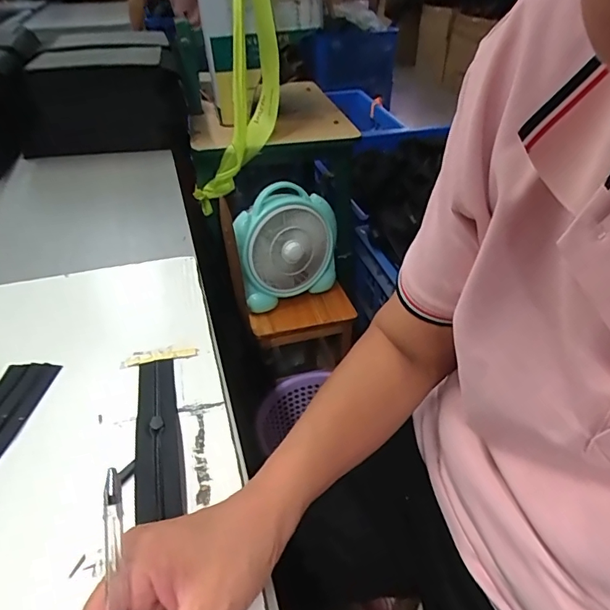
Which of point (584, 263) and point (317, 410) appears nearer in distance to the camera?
point (584, 263)

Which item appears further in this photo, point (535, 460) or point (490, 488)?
point (490, 488)

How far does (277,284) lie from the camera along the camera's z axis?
1000 millimetres

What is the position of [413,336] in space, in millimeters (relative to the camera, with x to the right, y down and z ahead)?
(92, 27, 398)

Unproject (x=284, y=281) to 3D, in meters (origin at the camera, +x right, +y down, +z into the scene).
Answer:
(-0.043, -0.049, 1.001)

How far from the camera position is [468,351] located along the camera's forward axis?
0.999 ft

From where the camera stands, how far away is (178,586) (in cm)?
23.2

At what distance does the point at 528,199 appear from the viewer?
0.239 meters

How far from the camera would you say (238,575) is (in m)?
0.243

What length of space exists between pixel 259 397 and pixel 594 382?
3.953ft

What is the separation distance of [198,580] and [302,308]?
79.8 centimetres

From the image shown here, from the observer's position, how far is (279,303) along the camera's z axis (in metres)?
1.008

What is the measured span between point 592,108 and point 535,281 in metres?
0.087

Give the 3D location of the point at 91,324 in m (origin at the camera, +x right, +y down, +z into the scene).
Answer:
(-0.282, 0.026, 0.618)

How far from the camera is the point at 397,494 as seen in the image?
0.423 metres

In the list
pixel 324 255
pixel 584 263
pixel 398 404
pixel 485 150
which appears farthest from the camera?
pixel 324 255

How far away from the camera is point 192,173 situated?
91.5 cm

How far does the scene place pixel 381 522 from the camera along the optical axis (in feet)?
1.357

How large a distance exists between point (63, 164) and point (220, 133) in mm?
298

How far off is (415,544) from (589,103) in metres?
0.354

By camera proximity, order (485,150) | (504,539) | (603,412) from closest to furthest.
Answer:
(603,412), (485,150), (504,539)

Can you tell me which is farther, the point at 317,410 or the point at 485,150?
the point at 317,410

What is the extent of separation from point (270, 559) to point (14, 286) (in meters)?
0.446
